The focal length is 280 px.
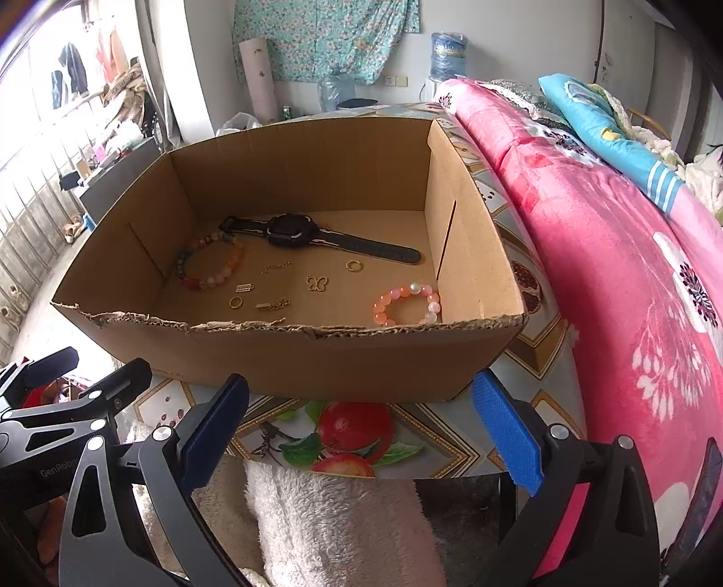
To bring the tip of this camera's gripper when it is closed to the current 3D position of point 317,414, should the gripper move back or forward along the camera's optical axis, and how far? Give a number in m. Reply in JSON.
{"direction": "forward", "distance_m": 0.050}

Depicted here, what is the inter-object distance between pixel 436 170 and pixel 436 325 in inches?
7.20

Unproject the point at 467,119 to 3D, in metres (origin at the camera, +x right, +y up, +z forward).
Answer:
(0.261, 0.431, 0.528)

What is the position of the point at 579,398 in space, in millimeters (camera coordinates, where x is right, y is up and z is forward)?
(183, -83, 164)

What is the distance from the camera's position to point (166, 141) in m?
1.372

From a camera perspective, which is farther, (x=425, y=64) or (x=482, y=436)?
(x=425, y=64)

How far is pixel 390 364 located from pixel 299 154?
231 millimetres

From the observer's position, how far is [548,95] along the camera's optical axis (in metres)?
0.469

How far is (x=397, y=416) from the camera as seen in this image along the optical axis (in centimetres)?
17.5

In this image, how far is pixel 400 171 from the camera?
0.261 metres

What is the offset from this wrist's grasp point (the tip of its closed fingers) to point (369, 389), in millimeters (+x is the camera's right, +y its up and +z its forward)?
(5, -16, 25)

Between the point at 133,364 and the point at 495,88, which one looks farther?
the point at 495,88

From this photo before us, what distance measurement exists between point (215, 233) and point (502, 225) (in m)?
0.330

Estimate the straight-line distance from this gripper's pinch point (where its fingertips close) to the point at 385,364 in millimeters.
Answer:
17

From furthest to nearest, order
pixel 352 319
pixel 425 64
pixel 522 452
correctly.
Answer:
1. pixel 425 64
2. pixel 352 319
3. pixel 522 452

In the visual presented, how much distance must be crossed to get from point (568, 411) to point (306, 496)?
20.5 cm

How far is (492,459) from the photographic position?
150mm

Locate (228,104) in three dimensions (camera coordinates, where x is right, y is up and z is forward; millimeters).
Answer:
(-916, 1372, 1452)

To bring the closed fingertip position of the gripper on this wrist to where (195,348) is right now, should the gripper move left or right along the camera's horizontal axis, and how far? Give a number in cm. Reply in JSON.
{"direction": "left", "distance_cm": 8.0}

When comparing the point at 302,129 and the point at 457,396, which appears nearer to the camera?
the point at 457,396

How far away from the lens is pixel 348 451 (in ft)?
0.535

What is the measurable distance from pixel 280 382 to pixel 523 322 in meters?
0.131

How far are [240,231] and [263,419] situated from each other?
0.210 meters

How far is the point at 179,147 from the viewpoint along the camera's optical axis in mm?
1416

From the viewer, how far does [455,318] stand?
0.578 feet

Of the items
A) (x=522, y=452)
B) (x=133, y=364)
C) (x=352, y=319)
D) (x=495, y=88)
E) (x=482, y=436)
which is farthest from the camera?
(x=495, y=88)

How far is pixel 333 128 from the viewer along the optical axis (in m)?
0.228
